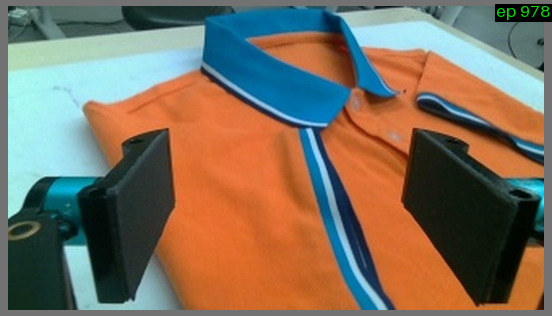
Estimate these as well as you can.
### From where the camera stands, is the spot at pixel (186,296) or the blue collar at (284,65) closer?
The spot at pixel (186,296).

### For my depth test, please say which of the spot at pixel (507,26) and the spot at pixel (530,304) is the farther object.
The spot at pixel (507,26).

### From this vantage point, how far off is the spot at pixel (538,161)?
0.312 m.

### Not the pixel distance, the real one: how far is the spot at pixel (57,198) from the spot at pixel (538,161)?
0.361 m.

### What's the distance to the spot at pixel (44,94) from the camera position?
0.226 m.

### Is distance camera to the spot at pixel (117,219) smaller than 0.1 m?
Yep.

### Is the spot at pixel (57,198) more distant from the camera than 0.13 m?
Nope.

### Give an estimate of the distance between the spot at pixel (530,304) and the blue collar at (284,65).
0.217 m.

